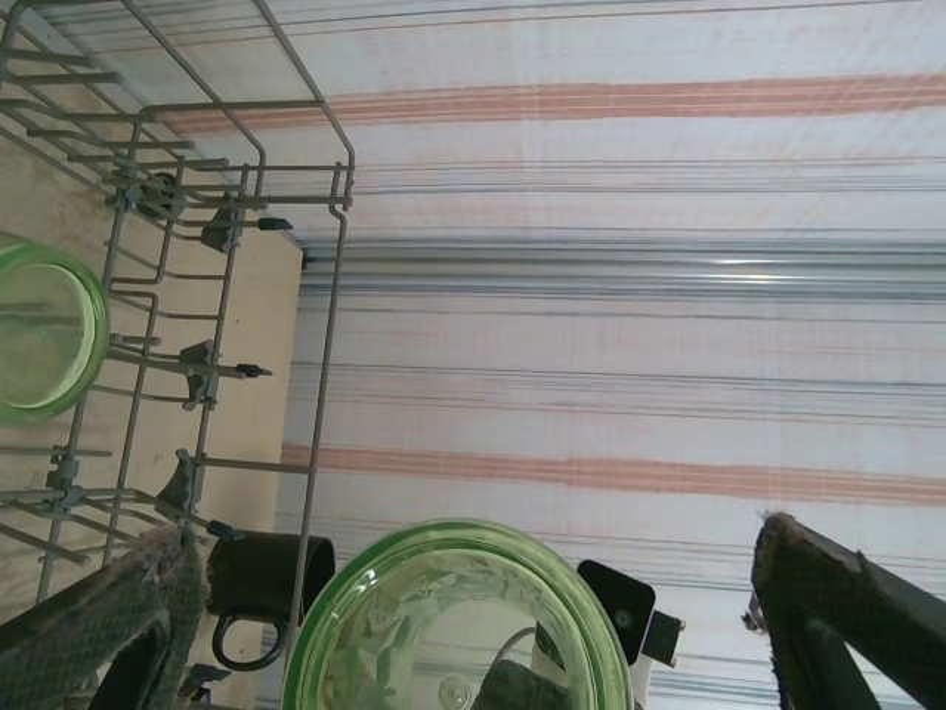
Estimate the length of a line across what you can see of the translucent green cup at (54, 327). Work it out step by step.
Physical size ≈ 6.1 cm
Edges: (54, 249), (54, 416)
Size in pixels = 416 − 249 = 167 px
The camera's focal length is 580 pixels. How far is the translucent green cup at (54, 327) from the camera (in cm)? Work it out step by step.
Depth = focal length × physical size / size in pixels = 580 × 6.1 / 167 = 21.2 cm
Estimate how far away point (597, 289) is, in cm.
71.8
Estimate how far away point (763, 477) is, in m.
0.659
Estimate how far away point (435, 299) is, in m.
0.746
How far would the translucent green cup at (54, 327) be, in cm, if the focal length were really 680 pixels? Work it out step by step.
Depth = focal length × physical size / size in pixels = 680 × 6.1 / 167 = 24.8 cm
